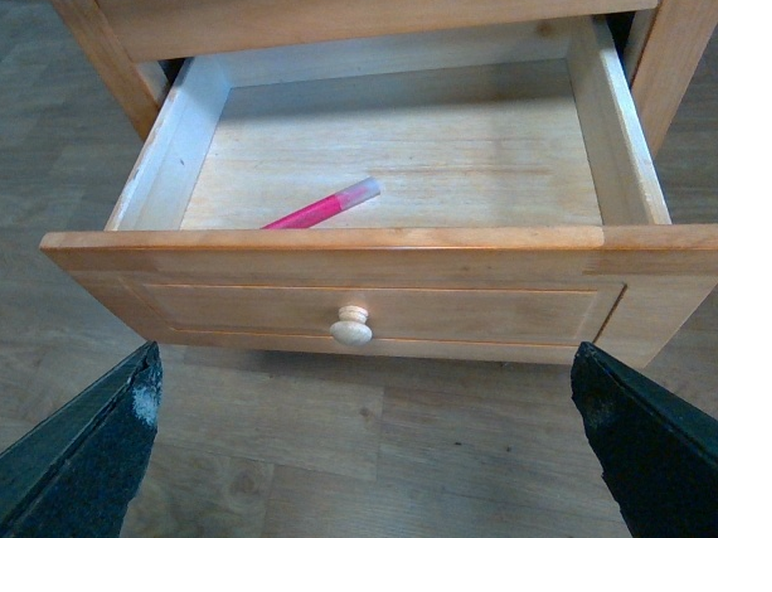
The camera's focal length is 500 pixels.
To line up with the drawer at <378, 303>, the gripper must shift right.
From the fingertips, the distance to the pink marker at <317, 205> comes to 31.3 cm.
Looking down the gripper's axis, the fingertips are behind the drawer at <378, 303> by 16.3 cm.
